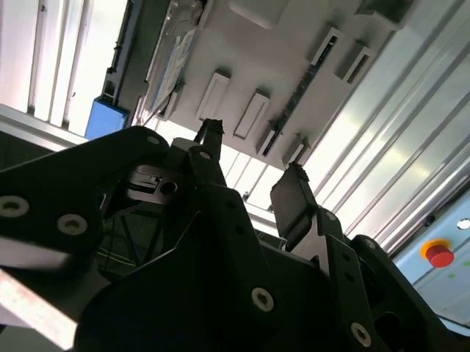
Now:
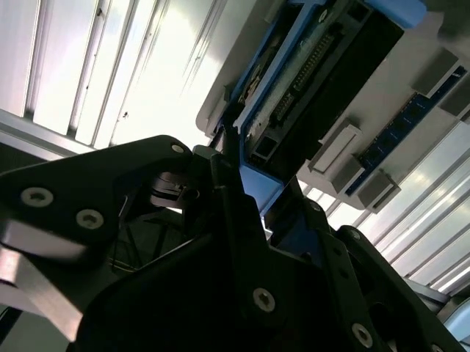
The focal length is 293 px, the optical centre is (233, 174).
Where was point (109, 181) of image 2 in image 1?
on the gripper
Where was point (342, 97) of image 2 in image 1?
[145, 45]
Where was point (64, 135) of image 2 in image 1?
[25, 113]
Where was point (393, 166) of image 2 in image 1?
[309, 130]
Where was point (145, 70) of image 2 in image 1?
[83, 56]
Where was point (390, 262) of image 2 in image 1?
hidden
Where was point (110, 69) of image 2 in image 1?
[55, 56]
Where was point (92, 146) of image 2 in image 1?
[48, 122]
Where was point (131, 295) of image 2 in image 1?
on the gripper
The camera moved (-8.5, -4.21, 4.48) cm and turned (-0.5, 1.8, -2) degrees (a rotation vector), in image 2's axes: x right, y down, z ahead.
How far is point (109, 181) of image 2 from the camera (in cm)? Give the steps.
Same point in image 1: it moves with the camera, so can't triangulate
Estimated depth: about 7.8 cm
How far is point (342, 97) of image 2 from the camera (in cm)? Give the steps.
Same point in image 1: (145, 45)
Lens distortion: small
Corrected for the turn = (145, 45) rotated by (0.5, -1.8, 2) degrees = (139, 37)
Disparity in x = 139 - 342 = -203 px
Pixels from centre = 139 - 233 = -94 px
Depth = (focal length * move right - pixels from centre * move ahead) / disparity = (293 * (-8.5) - (-94) * 4.48) / (-203) = (-2490.5 - (-421.12)) / (-203) = -2069.38 / (-203) = 10.2 cm
